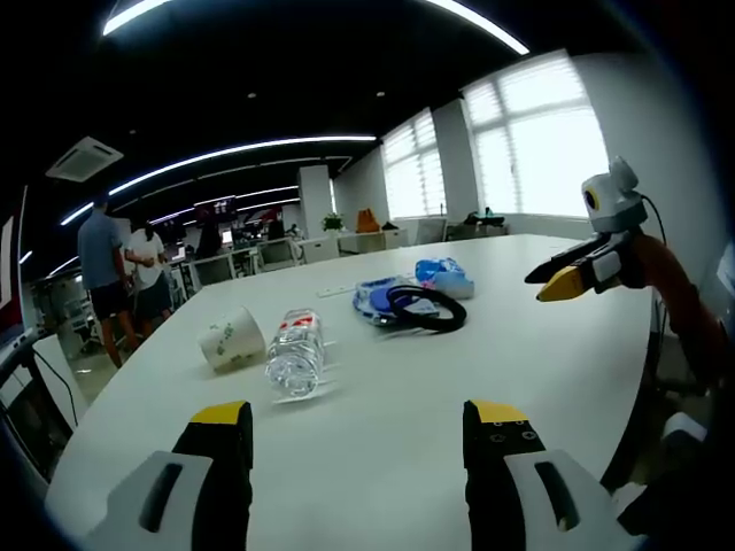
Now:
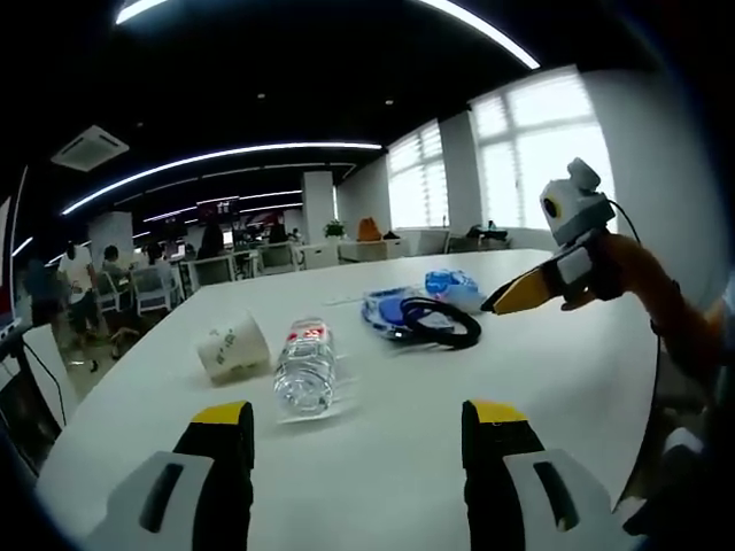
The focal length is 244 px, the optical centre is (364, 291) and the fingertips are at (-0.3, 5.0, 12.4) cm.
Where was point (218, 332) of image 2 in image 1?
[218, 326]
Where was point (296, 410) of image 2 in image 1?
[288, 391]
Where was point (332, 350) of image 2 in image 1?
[319, 337]
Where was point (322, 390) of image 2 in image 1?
[310, 373]
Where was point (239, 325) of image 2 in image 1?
[236, 319]
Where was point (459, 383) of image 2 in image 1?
[442, 365]
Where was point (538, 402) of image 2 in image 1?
[521, 385]
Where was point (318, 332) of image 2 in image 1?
[307, 321]
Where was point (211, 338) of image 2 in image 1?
[212, 331]
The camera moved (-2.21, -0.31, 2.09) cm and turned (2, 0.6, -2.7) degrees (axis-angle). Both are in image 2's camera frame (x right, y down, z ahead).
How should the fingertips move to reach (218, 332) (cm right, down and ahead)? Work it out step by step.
Match in image 1: (218, 326)
Lens distortion: too large to triangulate
Depth ≈ 25.9 cm
Right of the camera ≈ -18.0 cm
Down from the camera ≈ 5.0 cm
Offset = (right, down, depth) - fingertips = (-18.0, 5.0, 25.9) - (-0.3, 5.0, 12.4) = (-17.7, 0.0, 13.5) cm
Between the fingers? no
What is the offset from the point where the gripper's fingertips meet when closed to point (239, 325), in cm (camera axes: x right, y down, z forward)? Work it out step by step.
Match in image 1: (236, 319)
Lens distortion: small
With the camera's turn undone = (236, 319) rotated by (-2, -0.6, 2.7) degrees = (231, 322)
Disparity in x = 231 - 239 = -8 px, too small to triangulate
Depth ≈ 26.9 cm
Right of the camera ≈ -15.4 cm
Down from the camera ≈ 4.2 cm
Offset = (right, down, depth) - fingertips = (-15.4, 4.2, 26.9) - (-0.3, 5.0, 12.4) = (-15.1, -0.8, 14.5) cm
Between the fingers? no
